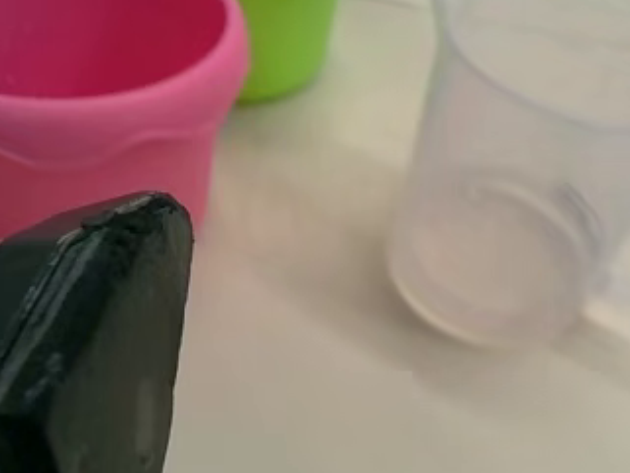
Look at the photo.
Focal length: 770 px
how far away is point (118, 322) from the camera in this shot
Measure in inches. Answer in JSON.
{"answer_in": 2.8}
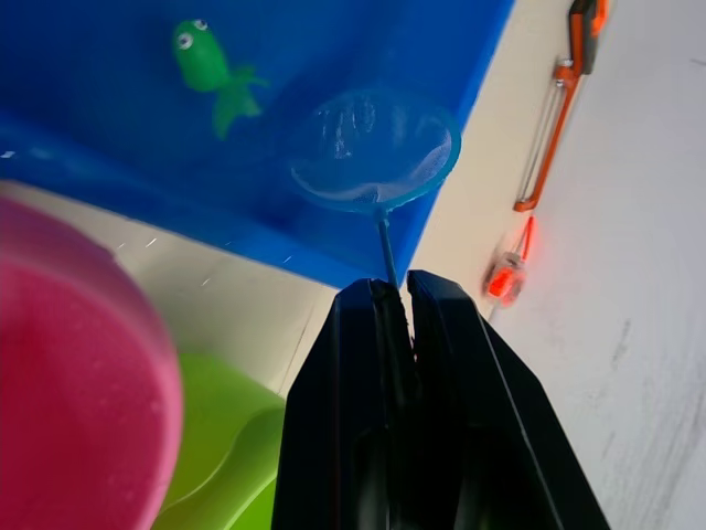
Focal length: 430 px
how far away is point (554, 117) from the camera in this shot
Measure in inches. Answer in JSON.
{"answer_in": 22.5}
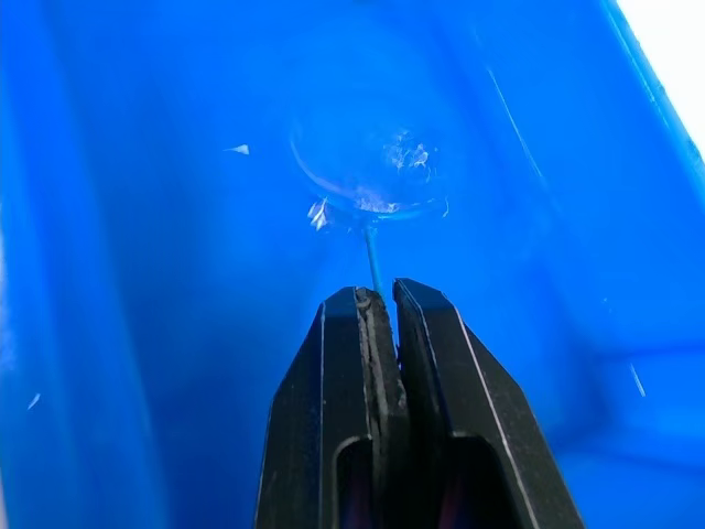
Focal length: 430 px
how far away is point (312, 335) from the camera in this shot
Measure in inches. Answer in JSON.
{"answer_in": 2.8}
